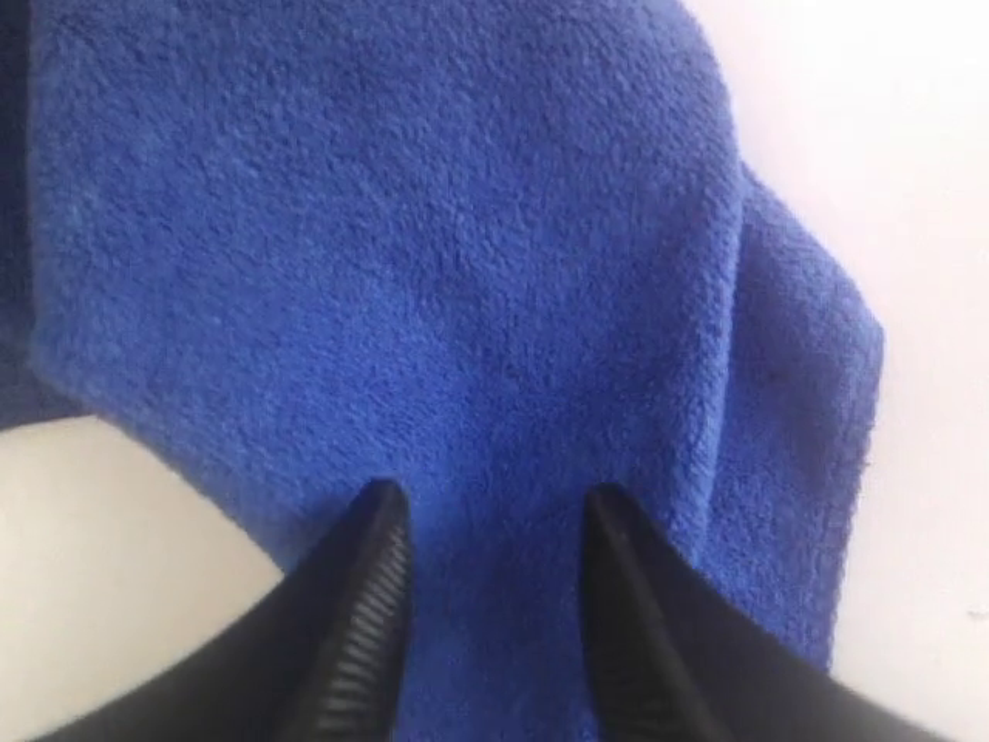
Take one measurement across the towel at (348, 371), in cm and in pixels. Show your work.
Actual span ≈ 14.3 cm
Endpoints: (39, 371), (880, 371)
Span in pixels = 880 − 39 = 841 px
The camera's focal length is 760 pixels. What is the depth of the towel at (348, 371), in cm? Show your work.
Depth = focal length × actual span ÷ span in pixels = 760 × 14.3 ÷ 841 = 12.9 cm
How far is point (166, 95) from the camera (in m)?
0.123
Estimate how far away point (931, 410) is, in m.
0.147
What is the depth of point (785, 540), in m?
0.138
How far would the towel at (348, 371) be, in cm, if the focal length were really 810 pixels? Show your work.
Depth = focal length × actual span ÷ span in pixels = 810 × 14.3 ÷ 841 = 13.8 cm
